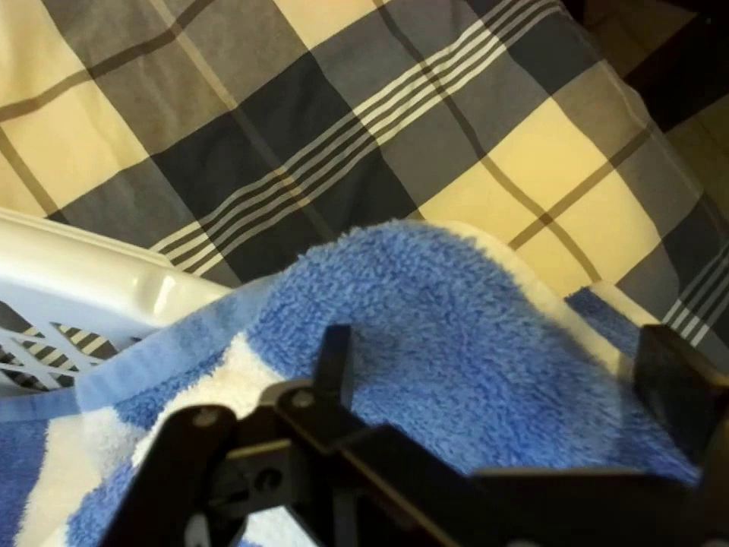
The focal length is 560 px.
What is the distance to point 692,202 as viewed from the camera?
0.489 meters

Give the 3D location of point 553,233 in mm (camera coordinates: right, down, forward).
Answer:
(155, -33, 451)

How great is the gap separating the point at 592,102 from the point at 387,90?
0.599ft

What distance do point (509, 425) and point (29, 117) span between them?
0.408m

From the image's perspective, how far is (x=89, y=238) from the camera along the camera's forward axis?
194 millimetres

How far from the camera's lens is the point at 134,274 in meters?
0.190

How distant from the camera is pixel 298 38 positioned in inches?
17.52

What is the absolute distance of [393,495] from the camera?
3.21 inches

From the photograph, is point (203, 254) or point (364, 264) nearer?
point (364, 264)

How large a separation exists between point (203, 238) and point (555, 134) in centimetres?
29.9

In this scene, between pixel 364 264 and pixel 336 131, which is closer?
pixel 364 264

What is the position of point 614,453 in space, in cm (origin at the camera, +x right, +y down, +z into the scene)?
(6.6, 4.7, 14.3)

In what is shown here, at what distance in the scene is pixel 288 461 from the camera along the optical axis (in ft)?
0.365

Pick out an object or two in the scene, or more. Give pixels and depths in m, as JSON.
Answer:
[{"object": "blue towel", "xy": [435, 304], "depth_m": 0.146}]

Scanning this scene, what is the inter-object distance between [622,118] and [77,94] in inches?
17.29

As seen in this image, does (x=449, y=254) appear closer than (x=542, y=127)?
Yes

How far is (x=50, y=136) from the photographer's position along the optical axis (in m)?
0.407

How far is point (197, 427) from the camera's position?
105 millimetres
